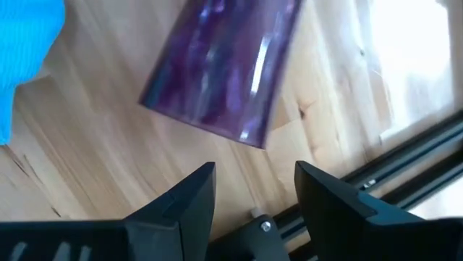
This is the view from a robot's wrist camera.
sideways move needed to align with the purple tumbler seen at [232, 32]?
Left 14 millimetres.
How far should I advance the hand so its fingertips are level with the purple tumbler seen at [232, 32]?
Approx. 107 millimetres.
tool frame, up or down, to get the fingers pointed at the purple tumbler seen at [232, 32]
Up.
